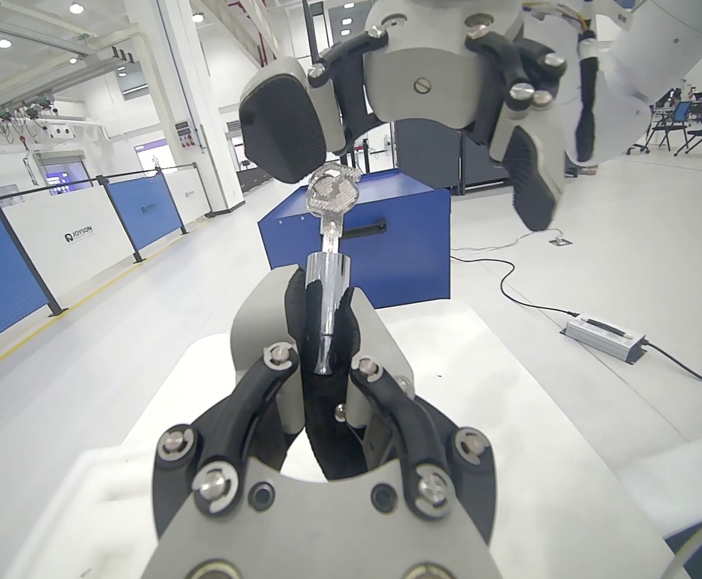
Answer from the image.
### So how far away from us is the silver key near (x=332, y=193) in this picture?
About 0.5 feet.

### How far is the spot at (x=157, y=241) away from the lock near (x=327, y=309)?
About 18.8 feet.

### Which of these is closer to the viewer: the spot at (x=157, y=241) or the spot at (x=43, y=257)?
The spot at (x=43, y=257).

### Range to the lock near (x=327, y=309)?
About 0.4 feet.

